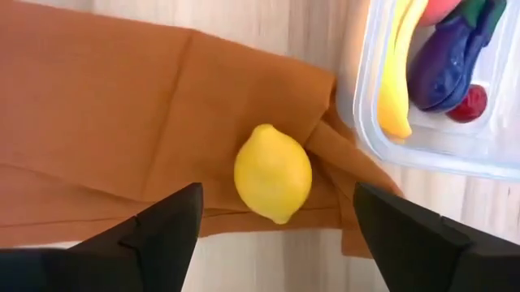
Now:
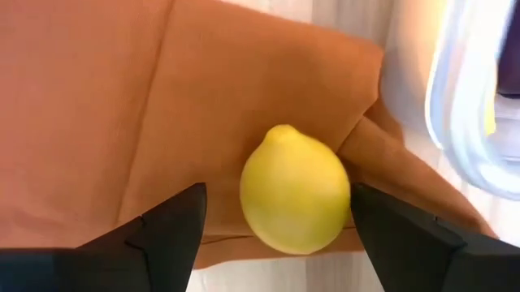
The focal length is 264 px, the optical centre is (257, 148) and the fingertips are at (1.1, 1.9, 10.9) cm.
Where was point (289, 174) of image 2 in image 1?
[270, 162]
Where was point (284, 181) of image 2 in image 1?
[267, 167]
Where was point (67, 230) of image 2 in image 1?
[104, 202]
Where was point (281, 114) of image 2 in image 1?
[264, 117]
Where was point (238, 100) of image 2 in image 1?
[234, 108]
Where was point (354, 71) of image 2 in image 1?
[313, 90]
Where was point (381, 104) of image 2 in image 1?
[335, 111]
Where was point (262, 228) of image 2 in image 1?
[251, 203]
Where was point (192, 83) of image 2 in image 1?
[202, 96]
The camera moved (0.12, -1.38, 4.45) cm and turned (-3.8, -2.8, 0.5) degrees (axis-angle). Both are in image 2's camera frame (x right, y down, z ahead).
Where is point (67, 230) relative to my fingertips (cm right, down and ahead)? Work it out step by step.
Match in image 1: (104, 202)
Lens distortion: small
Corrected for the turn = (104, 202) rotated by (3.8, 2.8, -0.5) degrees = (123, 184)
Parallax in x = 123 - 67 = 56 px
Pixels from centre = 123 - 257 = -134 px
Depth = (focal length × move right - pixels from centre × move ahead) / parallax = (264 × 0.12 - (-134) × 4.45) / 56 = (31.68 - (-596.3)) / 56 = 627.98 / 56 = 11.2 cm
Right of the camera = (x - centre x) × depth / focal length = (67 - 257) × 11.2 / 264 = -8.1 cm
Down from the camera = (y - centre y) × depth / focal length = (230 - 148) × 11.2 / 264 = 3.5 cm
Offset = (right, down, depth) - fingertips = (-8.1, 3.5, 11.2) - (1.1, 1.9, 10.9) = (-9.2, 1.6, 0.3) cm
Would the fingertips close on that exact spot? no
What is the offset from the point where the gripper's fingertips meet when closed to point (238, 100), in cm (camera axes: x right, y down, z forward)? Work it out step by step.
Match in image 1: (234, 108)
Lens distortion: small
Corrected for the turn = (234, 108) rotated by (3.8, 2.8, -0.5) degrees = (246, 90)
Parallax in y = 90 - 100 = -10 px
Pixels from centre = 90 - 148 = -58 px
Depth = (focal length × move down - pixels from centre × move ahead) / parallax = (264 × (-1.38) - (-58) × 4.45) / (-10) = (-364.32 - (-258.1)) / (-10) = -106.22 / (-10) = 10.6 cm
Right of the camera = (x - centre x) × depth / focal length = (238 - 257) × 10.6 / 264 = -0.8 cm
Down from the camera = (y - centre y) × depth / focal length = (100 - 148) × 10.6 / 264 = -1.9 cm
Offset = (right, down, depth) - fingertips = (-0.8, -1.9, 10.6) - (1.1, 1.9, 10.9) = (-1.9, -3.8, -0.3) cm
Would the fingertips close on that exact spot? no
